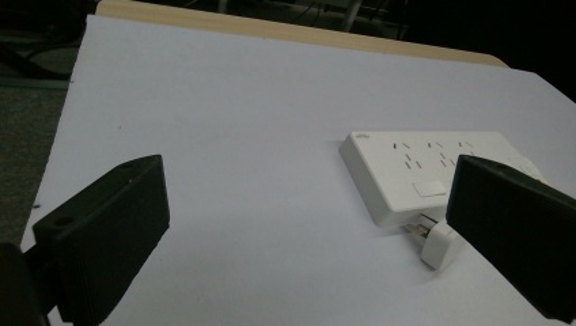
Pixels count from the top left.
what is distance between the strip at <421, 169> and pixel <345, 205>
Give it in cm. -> 8.0
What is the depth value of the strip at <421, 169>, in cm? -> 26.6
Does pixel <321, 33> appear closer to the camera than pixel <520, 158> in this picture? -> nope
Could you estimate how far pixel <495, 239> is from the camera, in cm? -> 7.9
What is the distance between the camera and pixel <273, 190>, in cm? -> 24.1
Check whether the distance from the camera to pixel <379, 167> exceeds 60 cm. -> nope
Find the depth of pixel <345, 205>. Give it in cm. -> 25.0
